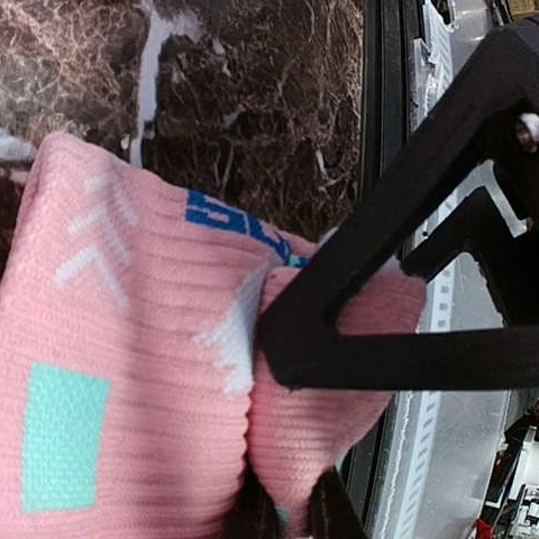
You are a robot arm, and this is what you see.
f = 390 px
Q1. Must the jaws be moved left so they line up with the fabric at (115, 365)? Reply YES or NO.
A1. YES

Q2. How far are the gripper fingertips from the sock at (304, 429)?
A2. Approximately 2.6 cm

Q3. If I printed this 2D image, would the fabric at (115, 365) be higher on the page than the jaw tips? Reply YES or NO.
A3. YES

